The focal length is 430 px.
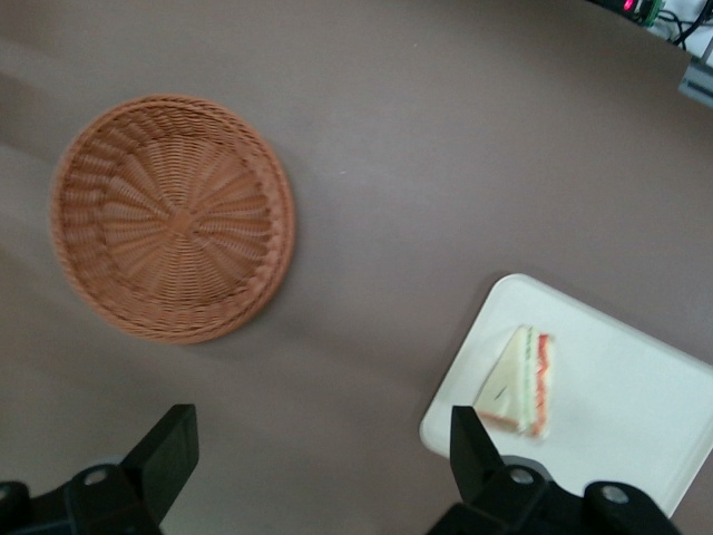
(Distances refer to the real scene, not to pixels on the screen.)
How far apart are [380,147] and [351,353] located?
27.3 cm

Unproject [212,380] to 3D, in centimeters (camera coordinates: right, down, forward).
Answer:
(-19.9, 14.5, 58.3)

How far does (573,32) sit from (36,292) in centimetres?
77.2

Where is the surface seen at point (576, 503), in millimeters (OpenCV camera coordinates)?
(51, 54, 101)

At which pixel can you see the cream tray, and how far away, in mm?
(624, 412), 592 mm

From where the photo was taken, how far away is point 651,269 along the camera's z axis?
572 millimetres

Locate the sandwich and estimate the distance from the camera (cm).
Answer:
[520,379], 58.5 cm

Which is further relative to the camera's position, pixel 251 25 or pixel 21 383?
pixel 21 383

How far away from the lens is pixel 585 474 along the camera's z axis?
0.600 meters

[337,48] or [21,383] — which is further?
[21,383]

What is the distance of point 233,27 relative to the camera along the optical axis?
1.758 ft

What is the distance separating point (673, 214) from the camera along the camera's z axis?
22.22 inches

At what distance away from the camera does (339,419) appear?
1.936 feet

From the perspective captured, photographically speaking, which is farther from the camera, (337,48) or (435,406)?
(435,406)

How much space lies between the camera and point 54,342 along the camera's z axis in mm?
577

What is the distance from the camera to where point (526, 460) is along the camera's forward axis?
23.46 inches

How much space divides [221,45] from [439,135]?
29.7cm

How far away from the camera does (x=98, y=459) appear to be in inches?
23.36

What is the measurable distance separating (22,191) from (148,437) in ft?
1.944

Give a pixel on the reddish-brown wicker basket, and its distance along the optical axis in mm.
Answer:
[173,219], 556 mm
